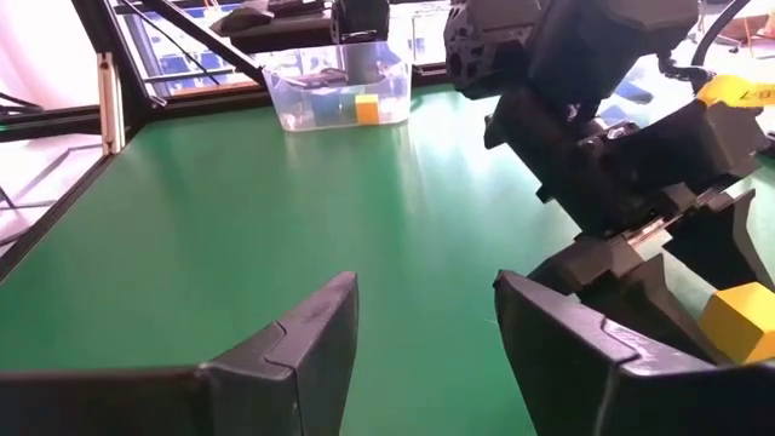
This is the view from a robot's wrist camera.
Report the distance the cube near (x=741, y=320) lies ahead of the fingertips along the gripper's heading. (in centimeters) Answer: 8.6
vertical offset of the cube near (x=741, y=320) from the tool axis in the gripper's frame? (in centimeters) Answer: 7.1 down
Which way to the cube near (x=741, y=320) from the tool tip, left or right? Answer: right
